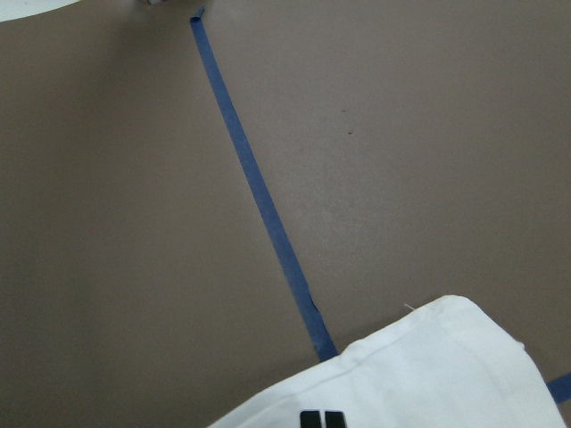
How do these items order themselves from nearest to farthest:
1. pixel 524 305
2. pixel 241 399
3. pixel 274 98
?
pixel 241 399
pixel 524 305
pixel 274 98

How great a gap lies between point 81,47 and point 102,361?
9.96 inches

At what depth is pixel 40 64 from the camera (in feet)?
1.057

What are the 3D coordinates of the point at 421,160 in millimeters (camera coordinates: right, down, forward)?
(90, -34, 275)

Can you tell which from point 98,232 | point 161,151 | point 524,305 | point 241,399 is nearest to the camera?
point 241,399

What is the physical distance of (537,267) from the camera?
0.235 meters

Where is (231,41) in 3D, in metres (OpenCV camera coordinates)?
(-0.045, -0.140, 0.336)

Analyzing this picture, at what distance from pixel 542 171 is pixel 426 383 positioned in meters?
0.165

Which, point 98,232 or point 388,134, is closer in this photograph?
point 98,232

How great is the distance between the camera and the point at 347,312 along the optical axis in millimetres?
222

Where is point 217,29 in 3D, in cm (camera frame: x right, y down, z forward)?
(-5.8, -15.2, 34.4)

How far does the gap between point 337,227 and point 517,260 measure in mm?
105

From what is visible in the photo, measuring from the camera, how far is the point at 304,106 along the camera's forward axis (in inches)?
11.79

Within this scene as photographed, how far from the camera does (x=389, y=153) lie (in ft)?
0.911

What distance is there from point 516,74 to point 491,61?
21 millimetres

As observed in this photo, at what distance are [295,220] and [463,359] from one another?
11.7cm

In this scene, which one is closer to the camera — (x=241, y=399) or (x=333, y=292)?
(x=241, y=399)

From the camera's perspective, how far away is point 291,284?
0.230m

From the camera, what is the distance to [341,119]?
11.54 inches

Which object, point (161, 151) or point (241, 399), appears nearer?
point (241, 399)

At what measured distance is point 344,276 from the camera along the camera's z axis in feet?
0.762

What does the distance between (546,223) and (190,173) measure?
224 millimetres

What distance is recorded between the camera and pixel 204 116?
295mm
